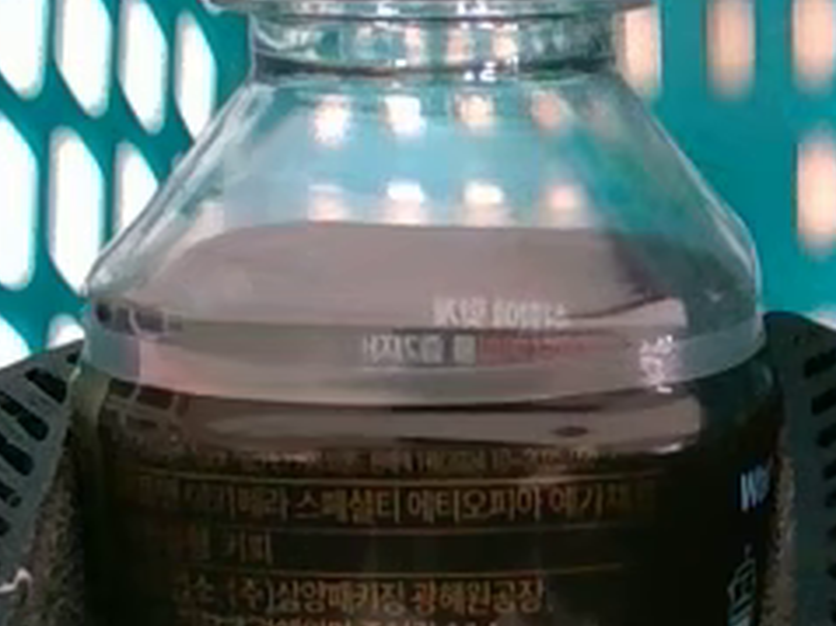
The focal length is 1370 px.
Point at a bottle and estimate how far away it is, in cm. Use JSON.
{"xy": [428, 410], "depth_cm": 9.9}
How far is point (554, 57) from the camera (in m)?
0.109
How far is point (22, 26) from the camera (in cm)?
22.3
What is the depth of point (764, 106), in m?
0.285
